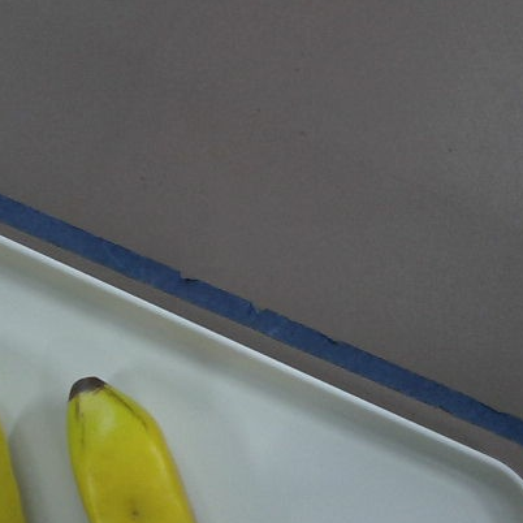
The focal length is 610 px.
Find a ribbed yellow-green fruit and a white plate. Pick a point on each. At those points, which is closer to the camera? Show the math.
Ribbed yellow-green fruit: pixel (132, 491), depth: about 19.0 cm
White plate: pixel (319, 491), depth: about 22.7 cm
Depths: 19.0 < 22.7
Answer: ribbed yellow-green fruit
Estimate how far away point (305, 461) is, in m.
0.23
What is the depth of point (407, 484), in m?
0.23
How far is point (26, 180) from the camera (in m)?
0.23
